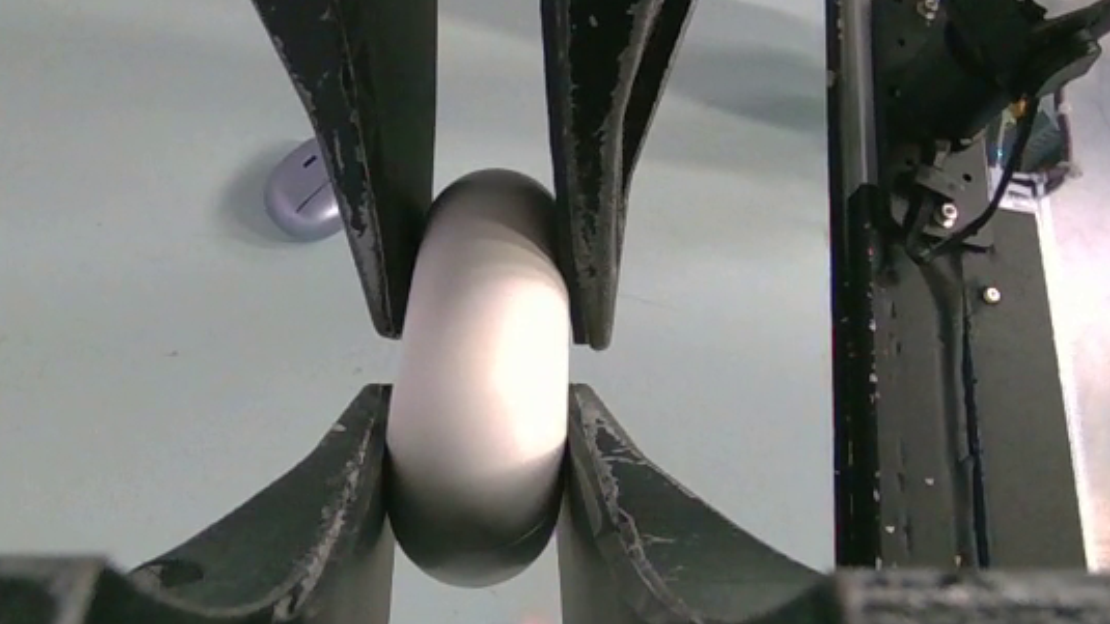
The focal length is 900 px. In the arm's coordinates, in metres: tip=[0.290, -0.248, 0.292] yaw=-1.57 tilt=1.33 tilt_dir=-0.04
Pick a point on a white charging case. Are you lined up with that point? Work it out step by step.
White charging case: at (484, 324)
Going straight down, the gripper lands at: (484, 407)
Gap right in the picture ≈ -0.004 m
Gap up in the picture ≈ 0.000 m
Picture right, in the arm's axes = (cos(yaw), sin(yaw)) = (cos(-1.57), sin(-1.57)) = (0.001, -1.000)
Picture up, in the arm's axes = (-sin(yaw), cos(yaw)) = (1.000, 0.001)
Move = gap right × picture right + gap up × picture up = -0.004 × (0.001, -1.000) + 0.000 × (1.000, 0.001) = (0.000, 0.004) m
Target = tip + move = (0.290, -0.248) + (0.000, 0.004) = (0.290, -0.244) m
Length of the move = √(0.000² + 0.004²) = 0.004 m
Lined up (within 0.02 m)? 0.004 < 0.02, so yes
